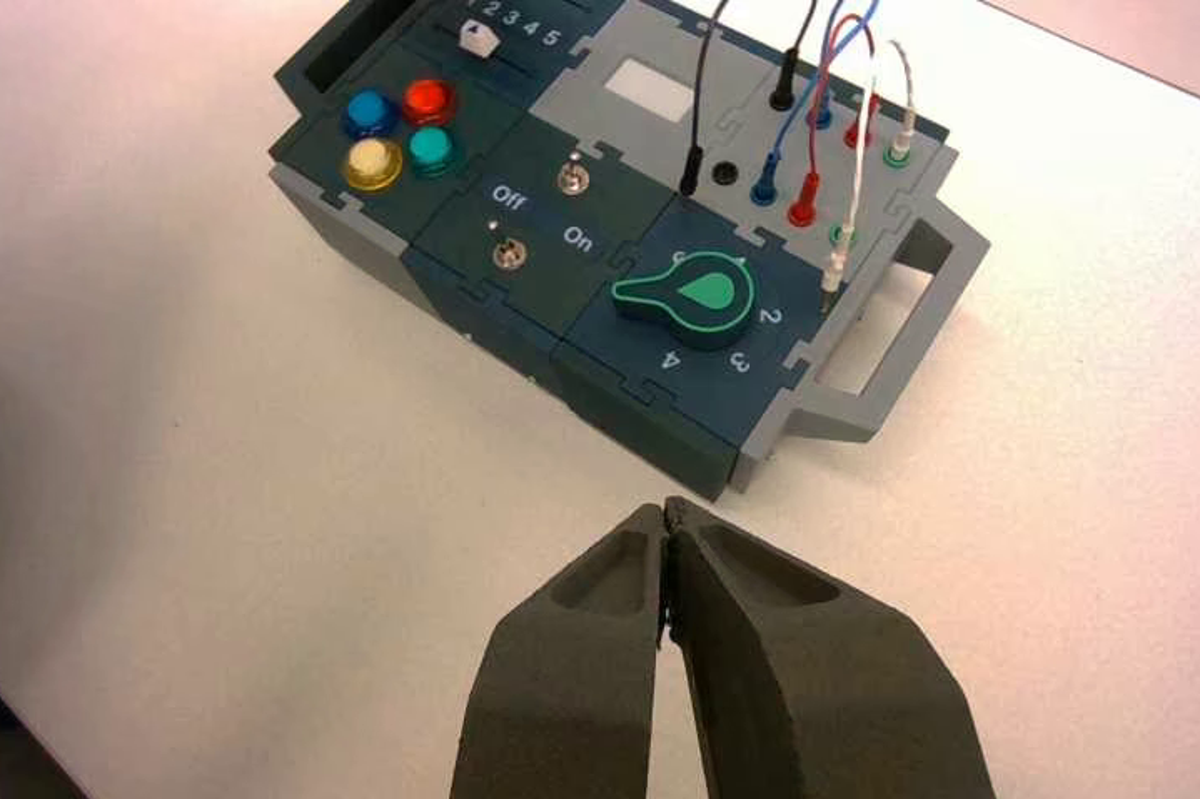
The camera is 395 mm above the table.
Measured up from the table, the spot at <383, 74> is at 86 mm.
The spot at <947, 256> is 80 mm above the table.
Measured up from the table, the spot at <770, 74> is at 85 mm.
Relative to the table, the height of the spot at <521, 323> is 85 mm.
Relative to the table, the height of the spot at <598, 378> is 85 mm.
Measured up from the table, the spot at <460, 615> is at 0 mm.
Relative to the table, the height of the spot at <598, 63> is 84 mm.
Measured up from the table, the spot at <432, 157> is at 94 mm.
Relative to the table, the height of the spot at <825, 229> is 85 mm.
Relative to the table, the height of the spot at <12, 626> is 0 mm.
